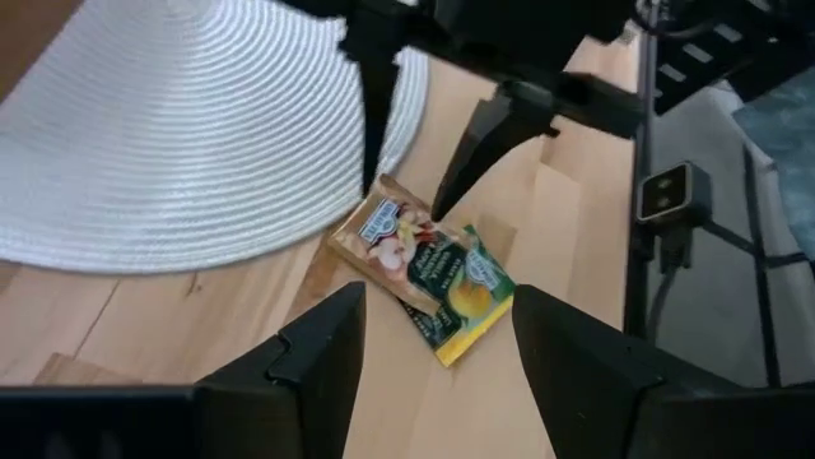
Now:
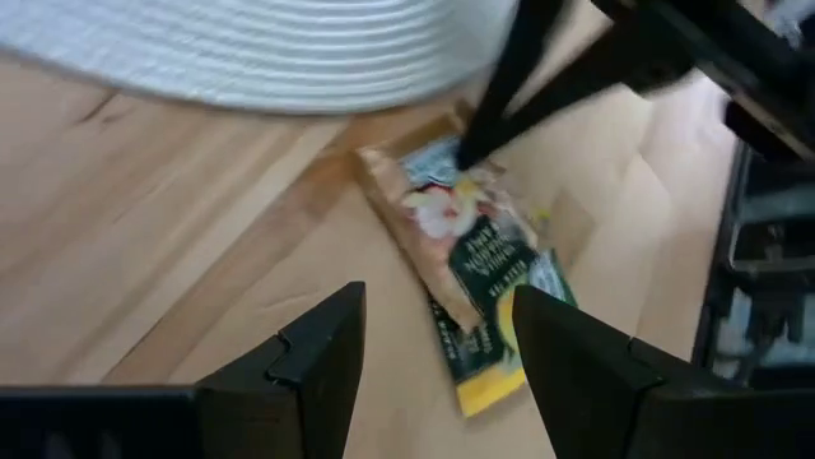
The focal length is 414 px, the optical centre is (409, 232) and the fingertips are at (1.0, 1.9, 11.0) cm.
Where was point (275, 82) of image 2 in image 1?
[274, 231]
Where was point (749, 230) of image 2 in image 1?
[648, 189]
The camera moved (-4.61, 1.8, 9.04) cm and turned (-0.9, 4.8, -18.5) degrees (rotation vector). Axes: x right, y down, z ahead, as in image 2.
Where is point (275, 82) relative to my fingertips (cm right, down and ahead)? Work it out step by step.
In image 1: (274, 231)
Lens distortion: small
Without the rotation = (274, 231) rotated by (0.9, -4.8, 18.5) degrees = (244, 175)
Disparity in y = 175 - 82 = 93 px
Pixels from centre = 175 - 232 = -57 px
Depth = (focal length * move down - pixels from centre * move ahead) / disparity = (414 * 1.8 - (-57) * 9.04) / 93 = (745.2 - (-515.28)) / 93 = 1260.48 / 93 = 13.6 cm
Right of the camera = (x - centre x) * depth / focal length = (275 - 409) * 13.6 / 414 = -4.4 cm
Down from the camera = (y - centre y) * depth / focal length = (82 - 232) * 13.6 / 414 = -4.9 cm
Offset = (right, down, depth) - fingertips = (-4.4, -4.9, 13.6) - (1.0, 1.9, 11.0) = (-5.4, -6.8, 2.6) cm
Is that point where the fingertips would close? no
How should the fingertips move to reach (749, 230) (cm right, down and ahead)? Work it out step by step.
In image 1: (648, 189)
Lens distortion: small
Without the rotation = (648, 189) rotated by (0.9, -4.8, 18.5) degrees = (607, 254)
Disparity in x = 607 - 749 = -142 px
Pixels from centre = 607 - 409 = 198 px
Depth = (focal length * move right - pixels from centre * move ahead) / disparity = (414 * (-4.61) - 198 * 9.04) / (-142) = (-1908.54 - 1789.92) / (-142) = -3698.46 / (-142) = 26.0 cm
Right of the camera: about 21.6 cm
Down from the camera: about -0.2 cm
Offset = (right, down, depth) - fingertips = (21.6, -0.2, 26.0) - (1.0, 1.9, 11.0) = (20.6, -2.1, 15.0) cm
Is that point where the fingertips would close? no
